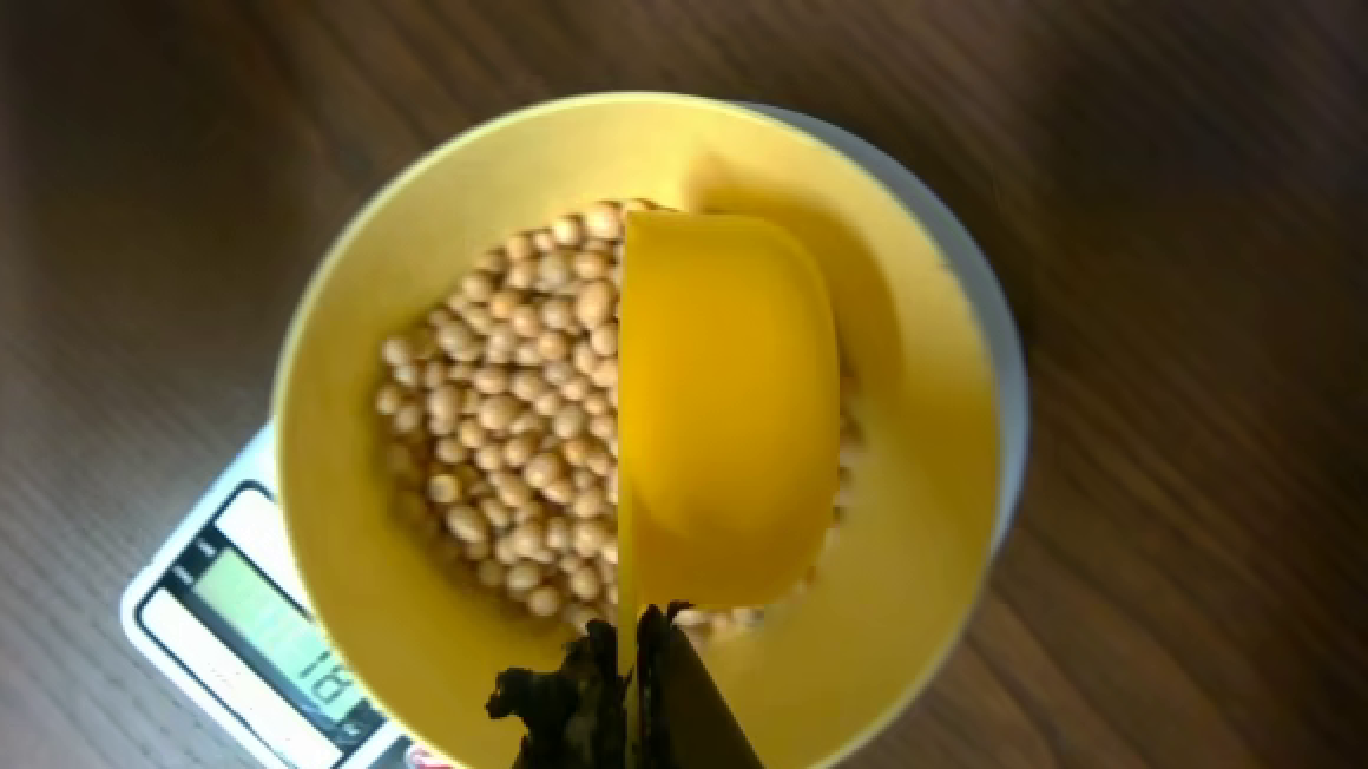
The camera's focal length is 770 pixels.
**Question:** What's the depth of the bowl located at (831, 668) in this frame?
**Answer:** 142 millimetres

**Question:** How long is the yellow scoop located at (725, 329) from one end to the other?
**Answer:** 55 millimetres

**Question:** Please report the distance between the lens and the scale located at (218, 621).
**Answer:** 197 millimetres

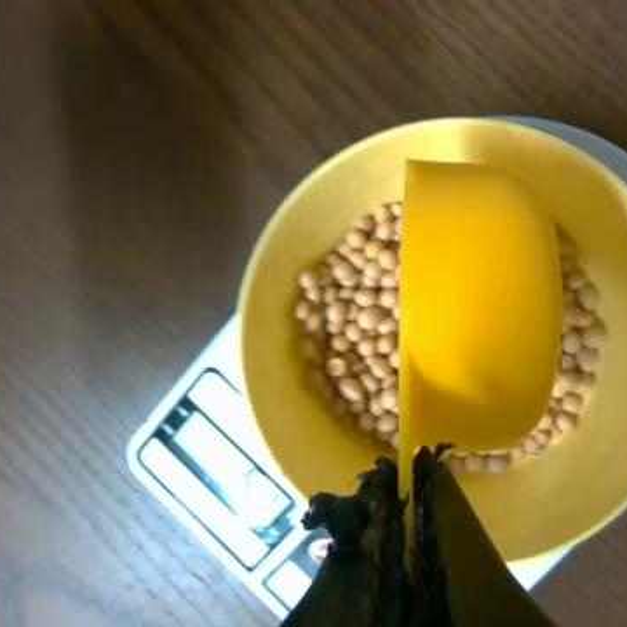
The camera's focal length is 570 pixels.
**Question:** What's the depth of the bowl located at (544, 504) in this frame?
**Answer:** 163 millimetres

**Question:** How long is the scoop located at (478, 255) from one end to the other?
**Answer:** 55 millimetres

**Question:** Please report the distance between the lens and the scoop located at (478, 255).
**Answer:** 100 millimetres

